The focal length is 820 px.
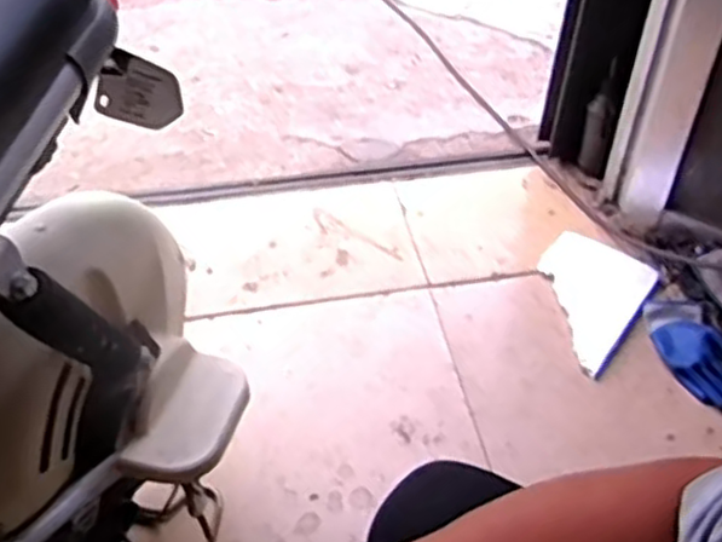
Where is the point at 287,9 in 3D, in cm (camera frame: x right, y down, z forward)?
(-19.5, -69.6, 220.5)

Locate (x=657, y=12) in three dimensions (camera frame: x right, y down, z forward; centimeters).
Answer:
(42.9, -37.3, 118.5)

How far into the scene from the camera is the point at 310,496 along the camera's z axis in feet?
3.360

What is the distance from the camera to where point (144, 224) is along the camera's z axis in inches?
32.00

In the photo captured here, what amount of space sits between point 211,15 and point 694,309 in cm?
147.7

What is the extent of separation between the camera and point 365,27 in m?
2.098

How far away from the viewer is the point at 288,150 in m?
1.601

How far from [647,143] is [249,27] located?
45.95 inches

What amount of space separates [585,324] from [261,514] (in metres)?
0.563

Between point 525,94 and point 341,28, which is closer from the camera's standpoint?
point 525,94

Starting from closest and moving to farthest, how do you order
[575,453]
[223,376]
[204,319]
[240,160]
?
[223,376] < [575,453] < [204,319] < [240,160]

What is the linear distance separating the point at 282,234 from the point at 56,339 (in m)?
0.746

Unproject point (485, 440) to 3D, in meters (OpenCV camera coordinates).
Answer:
(0.169, 0.230, 1.095)

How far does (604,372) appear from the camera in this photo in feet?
3.895

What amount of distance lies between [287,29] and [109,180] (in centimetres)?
76.8

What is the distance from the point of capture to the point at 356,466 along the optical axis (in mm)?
1064

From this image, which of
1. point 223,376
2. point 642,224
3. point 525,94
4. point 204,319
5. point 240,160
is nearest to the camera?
point 223,376

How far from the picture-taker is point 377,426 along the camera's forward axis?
3.634 feet

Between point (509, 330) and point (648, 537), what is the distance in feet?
2.860

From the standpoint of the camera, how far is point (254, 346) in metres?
1.205

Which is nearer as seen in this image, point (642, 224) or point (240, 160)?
point (642, 224)

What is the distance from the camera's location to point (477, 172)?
1502mm

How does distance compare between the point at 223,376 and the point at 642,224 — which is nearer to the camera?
the point at 223,376
